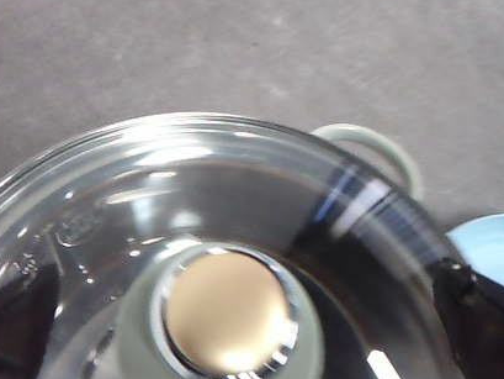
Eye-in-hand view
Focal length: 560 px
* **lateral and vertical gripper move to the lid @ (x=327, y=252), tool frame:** 0.042m right; 0.076m down
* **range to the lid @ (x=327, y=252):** 0.299m
